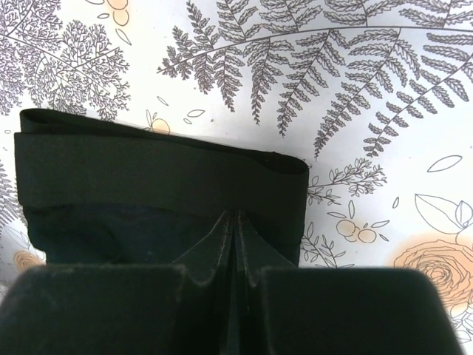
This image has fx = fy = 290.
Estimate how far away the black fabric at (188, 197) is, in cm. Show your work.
Real size ≈ 15.4 cm
Edges: (17, 183), (304, 208)
Size in pixels = √((304 − 17)² + (208 − 183)²) = 288 px
Depth = focal length × real size ÷ size in pixels = 290 × 15.4 ÷ 288 = 15.5 cm
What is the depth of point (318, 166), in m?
0.132
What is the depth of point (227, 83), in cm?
12.9
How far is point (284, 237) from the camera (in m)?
0.148
